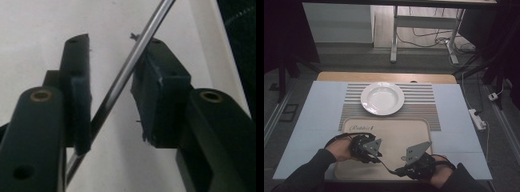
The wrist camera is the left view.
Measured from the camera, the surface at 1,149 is 5.8 centimetres away.
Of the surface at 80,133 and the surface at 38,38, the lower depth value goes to the surface at 80,133.
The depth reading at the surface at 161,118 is 9.0 centimetres.
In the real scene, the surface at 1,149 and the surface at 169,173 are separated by 10.6 centimetres, point to point.
